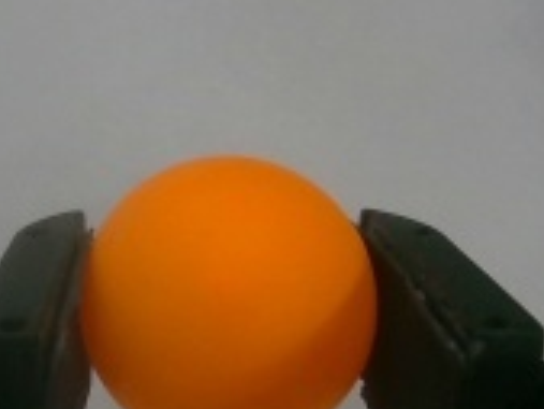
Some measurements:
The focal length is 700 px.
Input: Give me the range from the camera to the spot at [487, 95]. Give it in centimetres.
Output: About 26.2 centimetres.
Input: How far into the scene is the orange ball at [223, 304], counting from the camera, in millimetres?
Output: About 69 millimetres.
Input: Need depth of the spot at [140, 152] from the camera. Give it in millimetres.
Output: About 193 millimetres.
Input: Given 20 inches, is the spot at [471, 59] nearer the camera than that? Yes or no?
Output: Yes.
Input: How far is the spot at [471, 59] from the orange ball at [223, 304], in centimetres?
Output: About 22.3 centimetres.
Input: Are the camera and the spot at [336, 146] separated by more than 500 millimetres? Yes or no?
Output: No.
